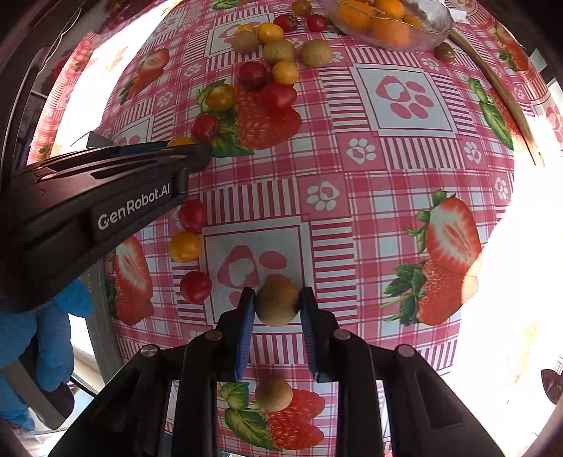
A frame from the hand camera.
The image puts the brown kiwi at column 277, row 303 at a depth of eleven centimetres.
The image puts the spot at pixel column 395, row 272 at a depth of twelve centimetres.
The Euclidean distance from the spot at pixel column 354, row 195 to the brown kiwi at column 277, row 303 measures eight centimetres.
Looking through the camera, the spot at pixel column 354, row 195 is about twelve centimetres away.
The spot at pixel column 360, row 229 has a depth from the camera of twelve centimetres.
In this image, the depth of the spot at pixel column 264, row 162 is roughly fourteen centimetres.
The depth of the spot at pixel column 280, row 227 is thirteen centimetres.
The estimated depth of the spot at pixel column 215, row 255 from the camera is fourteen centimetres.
